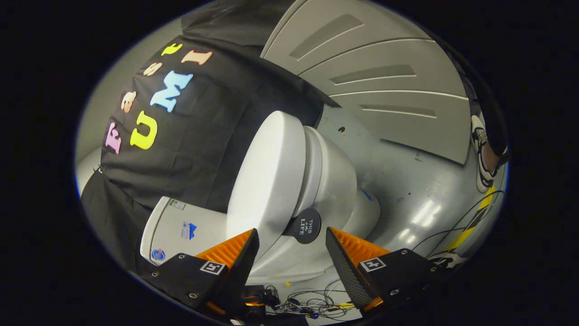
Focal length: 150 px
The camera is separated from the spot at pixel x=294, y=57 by 0.21 meters.
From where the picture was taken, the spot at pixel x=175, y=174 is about 0.80 meters away.
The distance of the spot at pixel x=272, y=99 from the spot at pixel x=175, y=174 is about 0.90 meters.
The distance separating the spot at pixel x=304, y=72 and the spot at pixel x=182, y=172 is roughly 1.00 meters.
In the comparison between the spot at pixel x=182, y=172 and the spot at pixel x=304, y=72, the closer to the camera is the spot at pixel x=304, y=72.
